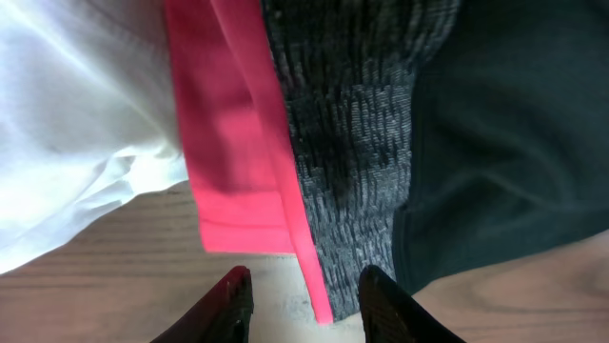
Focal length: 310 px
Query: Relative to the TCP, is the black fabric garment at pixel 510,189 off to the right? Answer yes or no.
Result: Yes.
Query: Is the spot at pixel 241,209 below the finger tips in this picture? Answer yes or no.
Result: No.
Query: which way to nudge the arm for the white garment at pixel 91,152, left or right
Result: Left.
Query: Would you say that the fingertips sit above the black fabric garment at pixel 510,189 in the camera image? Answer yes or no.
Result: No.
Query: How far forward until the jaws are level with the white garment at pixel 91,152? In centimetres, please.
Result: Around 1.5 centimetres.
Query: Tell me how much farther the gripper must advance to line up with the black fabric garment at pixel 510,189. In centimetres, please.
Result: Around 7.1 centimetres.
